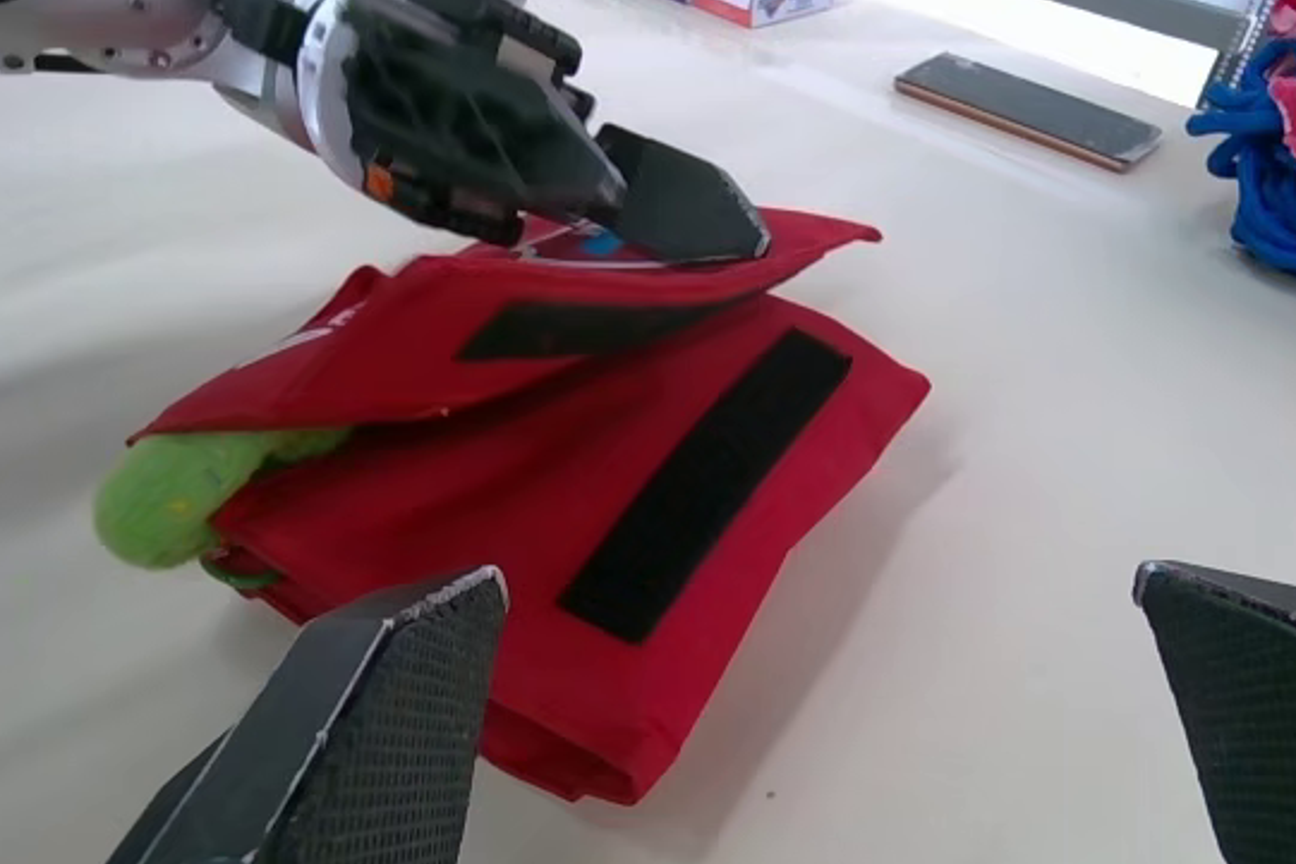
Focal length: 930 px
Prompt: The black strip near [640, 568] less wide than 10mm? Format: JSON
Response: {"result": false}

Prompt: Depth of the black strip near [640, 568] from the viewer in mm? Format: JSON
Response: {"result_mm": 224}

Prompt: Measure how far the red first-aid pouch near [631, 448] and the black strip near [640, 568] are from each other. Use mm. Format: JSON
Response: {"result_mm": 39}

